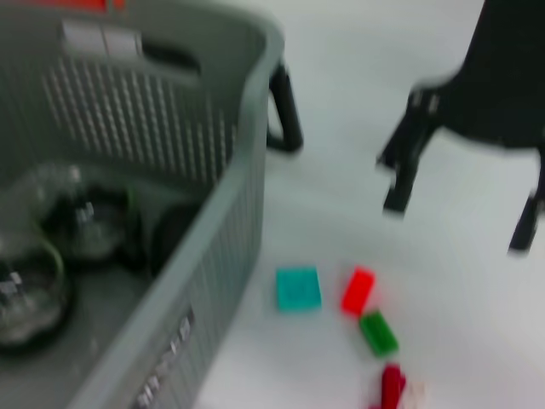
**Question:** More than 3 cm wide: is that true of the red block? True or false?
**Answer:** False.

